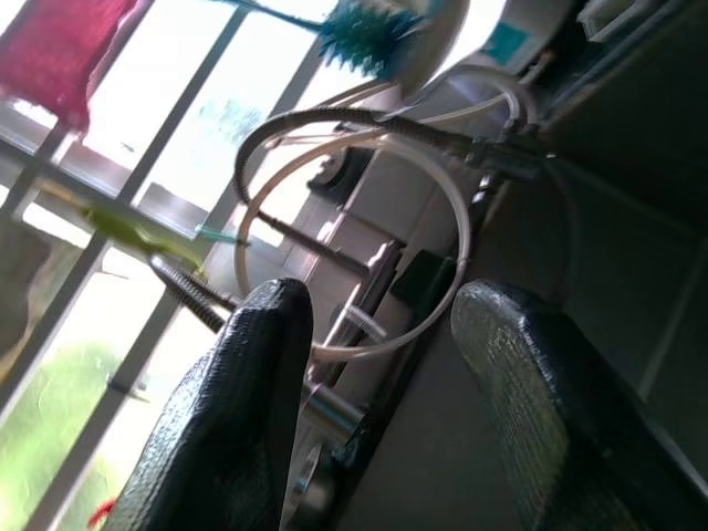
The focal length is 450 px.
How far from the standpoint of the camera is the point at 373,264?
461mm

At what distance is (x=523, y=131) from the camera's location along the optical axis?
35.1 centimetres

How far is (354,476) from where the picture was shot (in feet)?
1.38

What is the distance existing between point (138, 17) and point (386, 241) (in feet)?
1.36

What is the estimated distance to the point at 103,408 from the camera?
0.52 metres

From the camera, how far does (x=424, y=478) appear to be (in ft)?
1.39

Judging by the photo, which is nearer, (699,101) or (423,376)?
(699,101)

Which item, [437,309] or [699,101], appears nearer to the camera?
[699,101]

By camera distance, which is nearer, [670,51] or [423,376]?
[670,51]

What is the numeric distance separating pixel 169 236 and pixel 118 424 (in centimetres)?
23.1

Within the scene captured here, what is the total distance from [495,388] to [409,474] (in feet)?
1.27

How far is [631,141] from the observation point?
0.39 meters

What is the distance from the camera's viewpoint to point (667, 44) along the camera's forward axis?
28.9cm

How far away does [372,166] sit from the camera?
51.4cm

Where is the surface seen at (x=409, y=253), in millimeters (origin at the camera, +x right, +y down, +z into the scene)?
(59, -14, 504)

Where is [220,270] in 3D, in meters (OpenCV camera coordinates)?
(-0.155, 0.005, 0.498)

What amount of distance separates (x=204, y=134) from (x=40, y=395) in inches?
14.65

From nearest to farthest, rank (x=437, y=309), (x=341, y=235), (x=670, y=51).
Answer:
(x=670, y=51)
(x=437, y=309)
(x=341, y=235)

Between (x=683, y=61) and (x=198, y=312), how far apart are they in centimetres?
36.8

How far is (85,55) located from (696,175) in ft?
2.16

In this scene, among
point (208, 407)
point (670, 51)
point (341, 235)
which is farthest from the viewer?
point (341, 235)

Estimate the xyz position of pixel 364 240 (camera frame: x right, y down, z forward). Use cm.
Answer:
(0.7, -2.8, 48.2)

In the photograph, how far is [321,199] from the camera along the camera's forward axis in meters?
0.55
